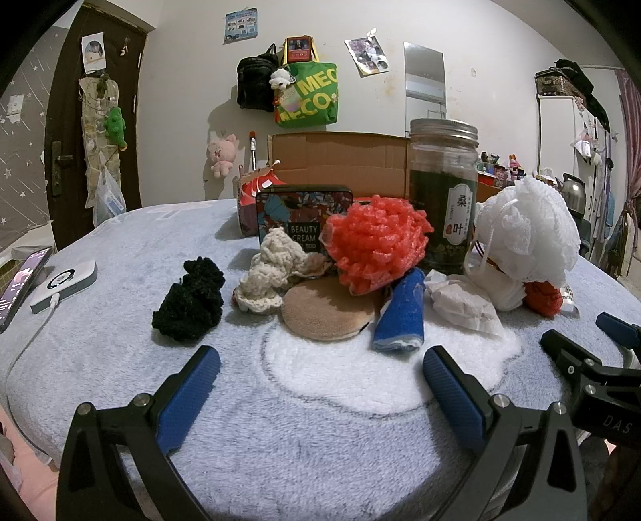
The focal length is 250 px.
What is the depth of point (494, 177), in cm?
99.7
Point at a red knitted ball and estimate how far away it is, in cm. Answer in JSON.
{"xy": [375, 243], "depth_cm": 11.6}
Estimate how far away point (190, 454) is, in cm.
6.5
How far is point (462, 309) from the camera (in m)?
0.125
